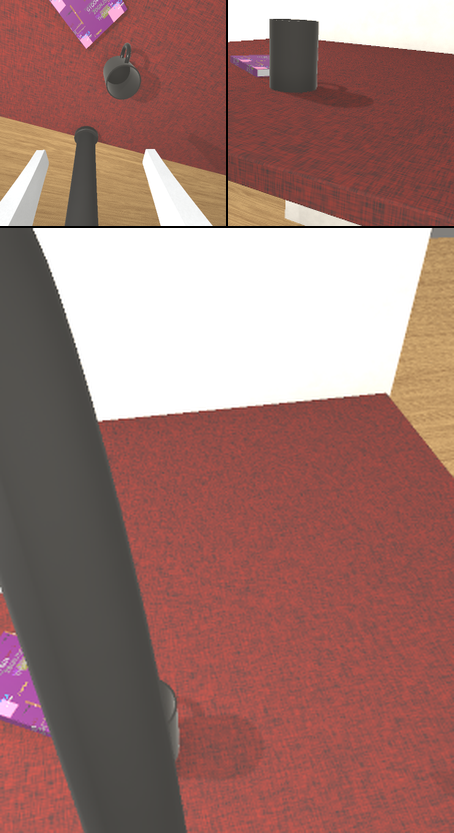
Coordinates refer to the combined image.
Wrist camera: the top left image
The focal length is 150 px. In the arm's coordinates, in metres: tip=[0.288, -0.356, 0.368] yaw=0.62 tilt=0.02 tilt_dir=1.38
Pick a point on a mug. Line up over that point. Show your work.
Mug: at (122, 76)
Where the gripper would land: (93, 60)
Gap right in the image ≈ 0.085 m
Gap up in the image ≈ -0.041 m
Image right, in the arm's axes = (cos(yaw), sin(yaw)) = (cos(0.62), sin(0.62)) = (0.814, 0.581)
Image up, in the arm's axes = (-sin(yaw), cos(yaw)) = (-0.581, 0.814)
Move = gap right * image right + gap up * image up = 0.085 * (0.814, 0.581) + (-0.041) * (-0.581, 0.814) = (0.093, 0.016) m
New position = tip + move = (0.288, -0.356) + (0.093, 0.016) = (0.381, -0.340) m
Distance to move = sqrt(0.093^2 + 0.016^2) = 0.094 m
Lined up before moving (within 0.02 m)? 0.094 >= 0.02, so no
